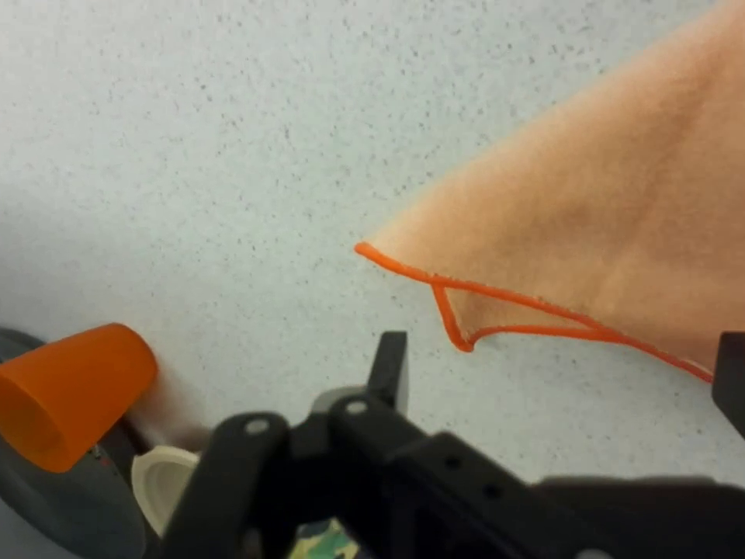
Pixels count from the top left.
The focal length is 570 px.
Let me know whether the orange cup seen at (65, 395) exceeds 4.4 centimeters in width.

yes

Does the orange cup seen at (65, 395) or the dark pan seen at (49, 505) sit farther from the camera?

the dark pan

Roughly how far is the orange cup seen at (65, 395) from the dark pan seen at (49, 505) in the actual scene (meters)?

~0.277 meters

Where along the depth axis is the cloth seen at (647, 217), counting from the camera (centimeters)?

~20.7 centimeters

